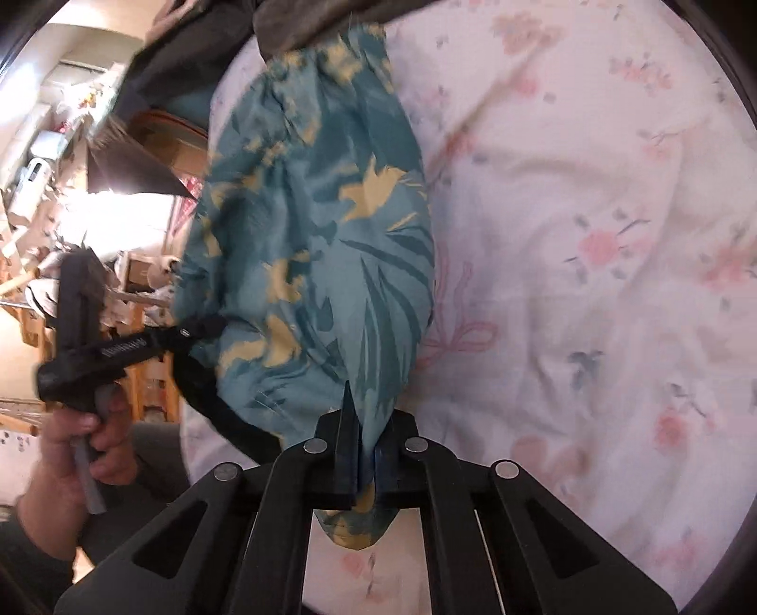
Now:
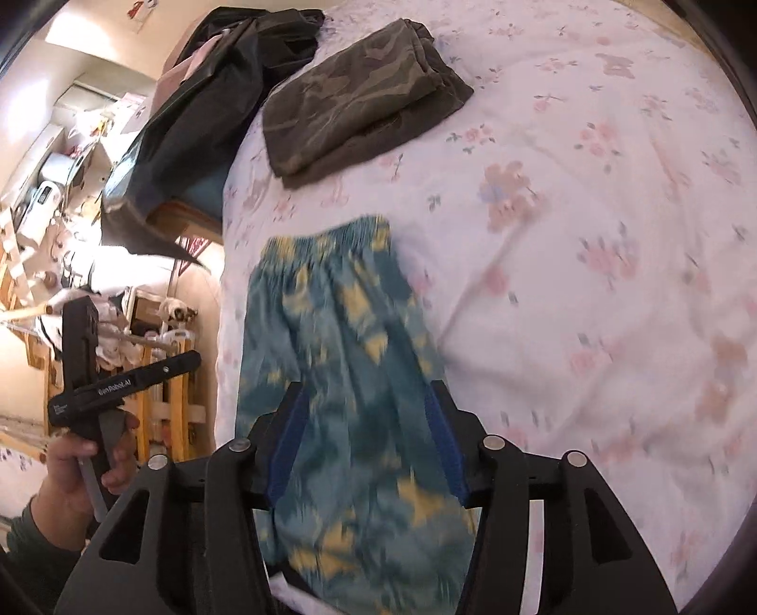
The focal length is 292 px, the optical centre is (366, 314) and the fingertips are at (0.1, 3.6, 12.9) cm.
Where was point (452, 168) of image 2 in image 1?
[459, 20]
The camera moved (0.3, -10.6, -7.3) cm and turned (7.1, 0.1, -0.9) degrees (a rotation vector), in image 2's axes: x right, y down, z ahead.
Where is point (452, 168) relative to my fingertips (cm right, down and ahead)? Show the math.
Same point in image 1: (459, 20)
Lens distortion: too large to triangulate
Depth ≈ 26.0 cm
Right of the camera ≈ 8.6 cm
Down from the camera ≈ -14.8 cm
Offset = (right, down, depth) - fingertips = (8.6, -14.8, 26.0) - (0.1, 3.6, 12.9) = (8.5, -18.4, 13.1) cm
Is that point where the fingertips would close? no
